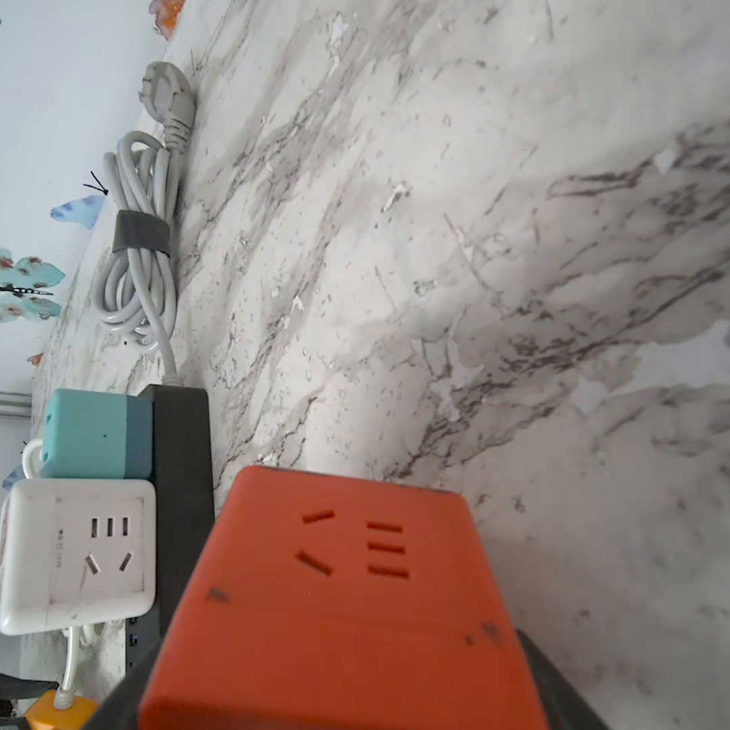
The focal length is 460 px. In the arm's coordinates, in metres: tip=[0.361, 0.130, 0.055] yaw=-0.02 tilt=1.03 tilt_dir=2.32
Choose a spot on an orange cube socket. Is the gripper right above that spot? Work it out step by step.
Orange cube socket: pixel (344, 690)
Going straight down, the gripper lands at: (466, 624)
Gap right in the image ~ 0.027 m (as if seen from straight overhead; perspective puts the point's pixel left of the landing spot)
Gap up in the image ~ 0.006 m (as if seen from straight overhead; perspective puts the point's pixel below the landing spot)
Image right, in the arm's axes = (cos(yaw), sin(yaw)) = (cos(-0.02), sin(-0.02)) = (1.000, -0.020)
Image up, in the arm's axes = (-sin(yaw), cos(yaw)) = (0.020, 1.000)
Move = gap right * image right + gap up * image up = 0.027 * (1.000, -0.020) + 0.006 * (0.020, 1.000) = (0.027, 0.005) m
Target = tip + move = (0.361, 0.130) + (0.027, 0.005) = (0.388, 0.135) m
Distance to move = sqrt(0.027**2 + 0.005**2) = 0.027 m
Lined up (within 0.02 m)? 0.027 >= 0.02, so no
